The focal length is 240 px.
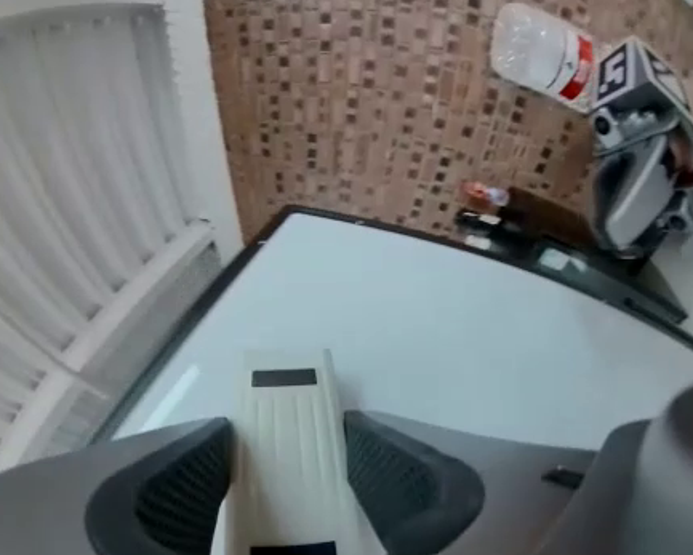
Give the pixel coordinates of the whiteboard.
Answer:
(461, 336)

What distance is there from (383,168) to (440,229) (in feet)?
1.45

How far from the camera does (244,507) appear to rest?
7.5cm

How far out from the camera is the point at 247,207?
57.98 inches

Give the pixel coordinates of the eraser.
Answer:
[285,464]

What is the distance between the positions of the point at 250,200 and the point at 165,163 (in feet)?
2.22

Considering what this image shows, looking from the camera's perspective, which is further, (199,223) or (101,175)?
(199,223)

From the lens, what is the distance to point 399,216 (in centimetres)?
130.9

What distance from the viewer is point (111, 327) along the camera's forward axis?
38.48 inches

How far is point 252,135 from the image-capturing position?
113.9 centimetres

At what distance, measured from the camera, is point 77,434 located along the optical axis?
0.83m

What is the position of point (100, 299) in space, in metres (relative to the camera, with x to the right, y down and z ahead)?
(-1.470, 0.124, 0.985)

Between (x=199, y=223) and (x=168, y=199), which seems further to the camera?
(x=199, y=223)

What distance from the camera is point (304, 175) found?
4.124 feet

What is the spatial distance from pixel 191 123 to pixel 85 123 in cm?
60.5

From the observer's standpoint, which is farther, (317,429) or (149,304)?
(149,304)

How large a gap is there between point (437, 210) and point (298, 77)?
3.000ft

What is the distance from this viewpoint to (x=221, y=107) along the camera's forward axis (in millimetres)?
1046

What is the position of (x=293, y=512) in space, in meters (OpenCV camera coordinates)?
(-0.017, 0.105, 0.080)
